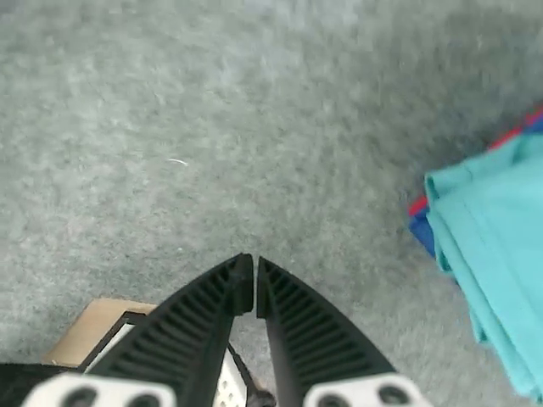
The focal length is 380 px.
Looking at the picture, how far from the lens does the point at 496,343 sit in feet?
0.65

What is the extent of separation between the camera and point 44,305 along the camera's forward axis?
24.4 centimetres

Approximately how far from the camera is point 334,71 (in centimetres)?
20.8

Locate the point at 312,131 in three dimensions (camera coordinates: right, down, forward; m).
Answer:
(0.018, -0.041, 0.217)

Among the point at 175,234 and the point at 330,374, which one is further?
the point at 175,234

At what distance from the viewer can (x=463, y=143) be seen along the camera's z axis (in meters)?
0.22

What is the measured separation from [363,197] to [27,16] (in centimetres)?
20.5

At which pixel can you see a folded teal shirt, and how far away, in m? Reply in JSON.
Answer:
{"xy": [496, 254], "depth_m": 0.185}

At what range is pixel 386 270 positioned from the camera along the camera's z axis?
24.6cm

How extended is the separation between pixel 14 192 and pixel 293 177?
0.16m

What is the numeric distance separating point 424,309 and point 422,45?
165 mm

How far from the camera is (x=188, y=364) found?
0.280 feet

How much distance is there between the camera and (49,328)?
0.25m

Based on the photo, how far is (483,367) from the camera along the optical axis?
27.4 centimetres

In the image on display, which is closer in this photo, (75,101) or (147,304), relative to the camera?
(75,101)

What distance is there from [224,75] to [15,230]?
0.509 ft

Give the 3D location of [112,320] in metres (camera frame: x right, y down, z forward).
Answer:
(-0.111, 0.077, 0.253)

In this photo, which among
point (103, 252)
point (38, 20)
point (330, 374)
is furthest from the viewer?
point (103, 252)
